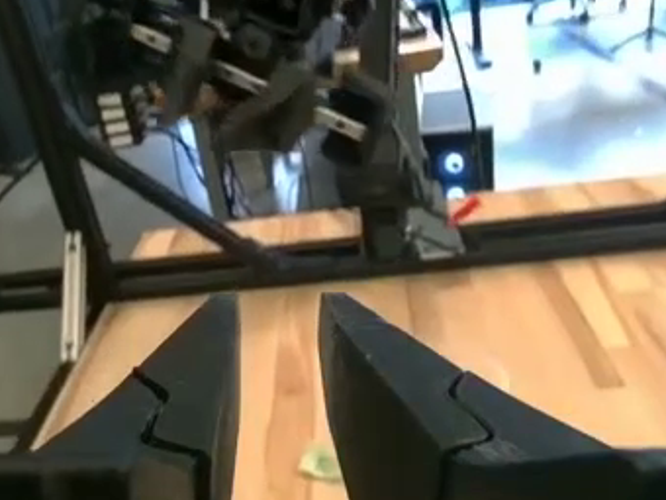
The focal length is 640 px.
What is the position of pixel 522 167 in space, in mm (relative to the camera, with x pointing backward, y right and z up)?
(-2942, 813, 364)

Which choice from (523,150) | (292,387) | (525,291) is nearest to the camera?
(292,387)

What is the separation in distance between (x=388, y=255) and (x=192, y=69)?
429mm

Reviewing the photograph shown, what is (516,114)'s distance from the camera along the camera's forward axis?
3470 millimetres

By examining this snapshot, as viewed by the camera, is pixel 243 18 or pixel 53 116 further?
pixel 53 116

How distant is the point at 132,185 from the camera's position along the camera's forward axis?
0.724 m

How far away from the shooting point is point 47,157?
2.229 feet

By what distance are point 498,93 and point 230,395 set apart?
3956mm

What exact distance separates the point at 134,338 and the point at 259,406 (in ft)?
0.666

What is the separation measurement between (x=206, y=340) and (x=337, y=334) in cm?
2.2

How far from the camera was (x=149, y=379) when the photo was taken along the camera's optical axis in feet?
0.238

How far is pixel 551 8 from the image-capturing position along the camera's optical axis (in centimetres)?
444.4

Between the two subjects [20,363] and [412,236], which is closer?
[412,236]

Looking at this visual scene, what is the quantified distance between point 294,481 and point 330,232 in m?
0.394

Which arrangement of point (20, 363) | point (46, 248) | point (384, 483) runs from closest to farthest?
point (384, 483) < point (20, 363) < point (46, 248)

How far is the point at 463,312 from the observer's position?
0.699 m

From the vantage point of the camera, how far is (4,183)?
360.3 cm

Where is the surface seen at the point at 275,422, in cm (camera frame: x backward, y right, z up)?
(-58.9, -5.4, -15.6)

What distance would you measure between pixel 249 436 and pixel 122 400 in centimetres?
53.5

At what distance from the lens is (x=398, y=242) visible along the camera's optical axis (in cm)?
76.2

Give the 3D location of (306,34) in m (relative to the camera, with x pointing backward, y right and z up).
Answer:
(-0.404, -0.017, 0.137)

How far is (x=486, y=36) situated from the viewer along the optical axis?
15.421 feet

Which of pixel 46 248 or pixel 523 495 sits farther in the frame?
pixel 46 248
